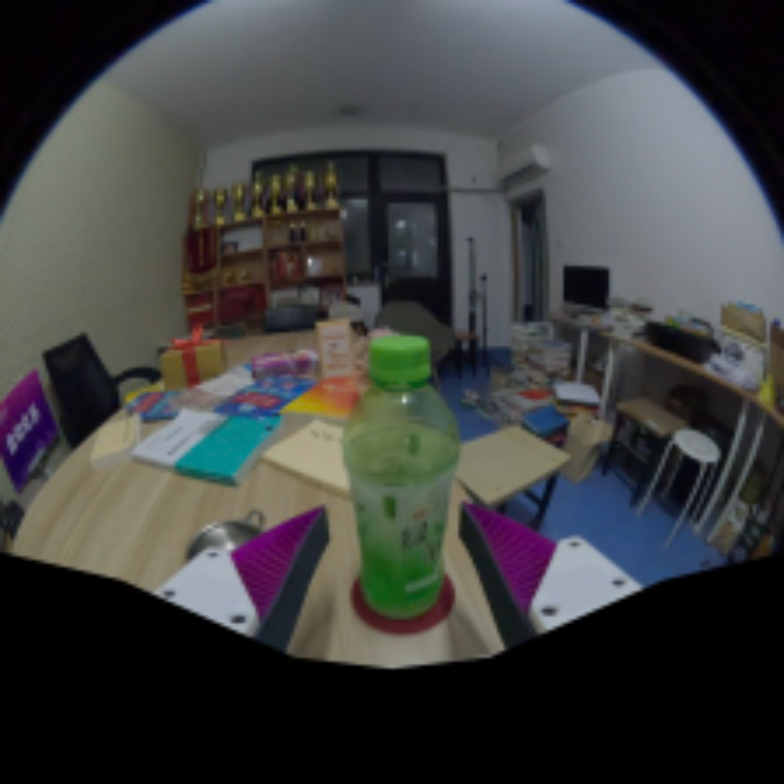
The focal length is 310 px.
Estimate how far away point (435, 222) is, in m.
3.225
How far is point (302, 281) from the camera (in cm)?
299.8
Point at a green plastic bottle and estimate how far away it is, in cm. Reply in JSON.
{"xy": [400, 439], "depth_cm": 12.6}
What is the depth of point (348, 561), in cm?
26.0
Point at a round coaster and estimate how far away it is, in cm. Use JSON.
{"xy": [439, 610], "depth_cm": 19.9}
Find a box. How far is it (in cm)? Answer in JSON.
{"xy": [194, 362], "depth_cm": 71.5}
